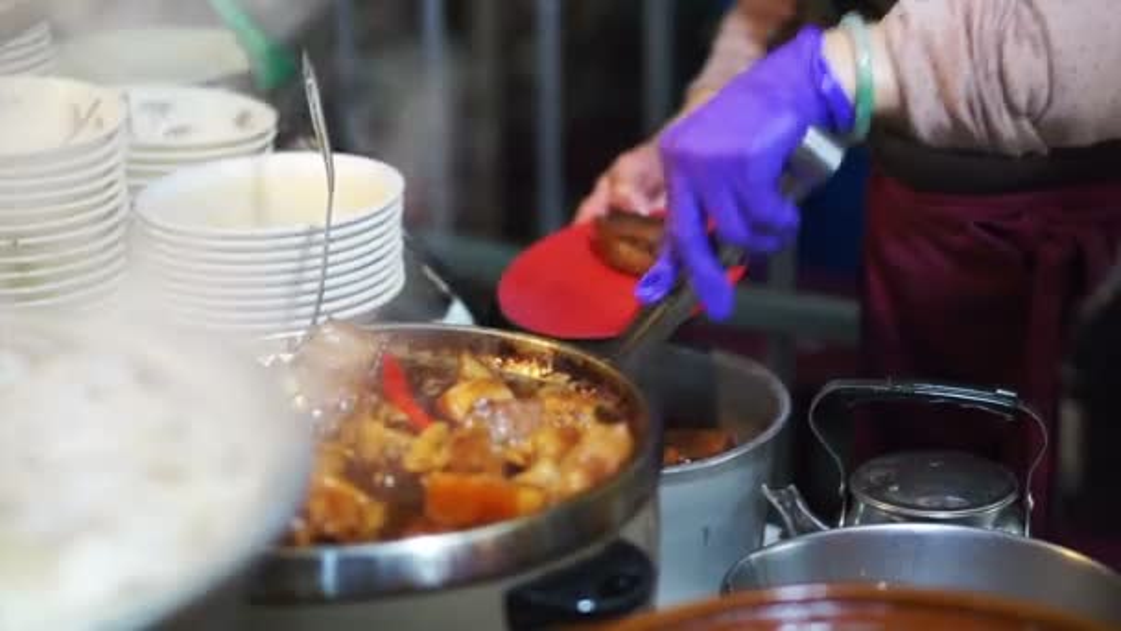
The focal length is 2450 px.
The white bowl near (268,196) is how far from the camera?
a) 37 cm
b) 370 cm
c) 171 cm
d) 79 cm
c)
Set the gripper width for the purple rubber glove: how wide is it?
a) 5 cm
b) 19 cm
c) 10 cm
c)
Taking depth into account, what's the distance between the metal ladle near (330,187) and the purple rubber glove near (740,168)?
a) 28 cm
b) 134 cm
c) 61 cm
a)
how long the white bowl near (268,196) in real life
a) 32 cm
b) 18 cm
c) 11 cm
b)
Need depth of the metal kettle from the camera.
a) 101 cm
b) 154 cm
b)
